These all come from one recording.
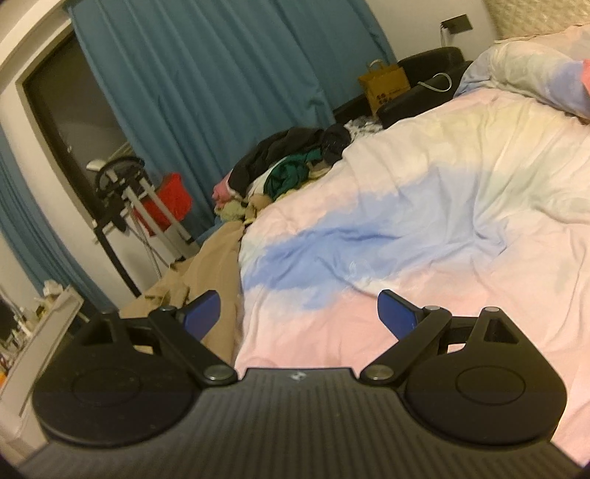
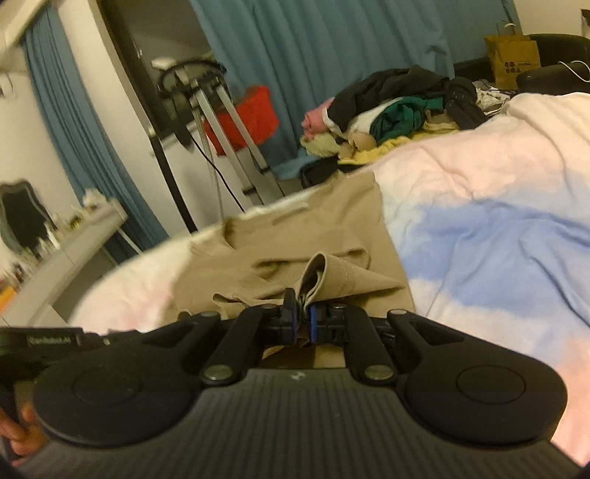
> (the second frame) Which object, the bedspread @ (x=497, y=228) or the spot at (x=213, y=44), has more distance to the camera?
The spot at (x=213, y=44)
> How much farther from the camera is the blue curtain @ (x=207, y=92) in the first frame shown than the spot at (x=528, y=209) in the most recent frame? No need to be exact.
1.2 meters
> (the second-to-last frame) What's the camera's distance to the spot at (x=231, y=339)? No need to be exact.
0.3 meters
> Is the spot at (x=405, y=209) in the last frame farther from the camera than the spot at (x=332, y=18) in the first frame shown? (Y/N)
N
